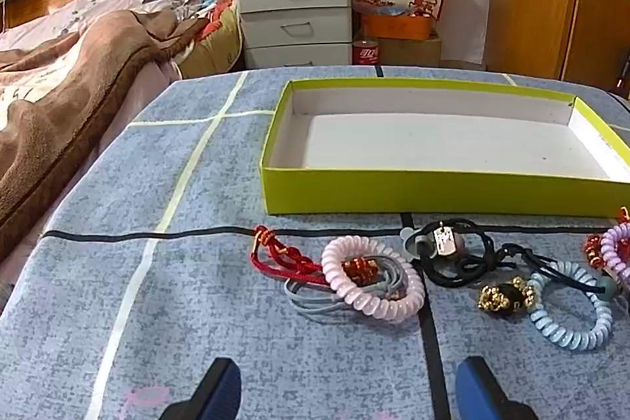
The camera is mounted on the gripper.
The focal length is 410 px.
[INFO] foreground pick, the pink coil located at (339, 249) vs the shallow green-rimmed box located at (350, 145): the pink coil
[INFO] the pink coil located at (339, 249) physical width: 5 cm
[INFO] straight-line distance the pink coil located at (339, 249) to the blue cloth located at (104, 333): 13 cm
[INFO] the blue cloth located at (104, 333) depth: 18 cm
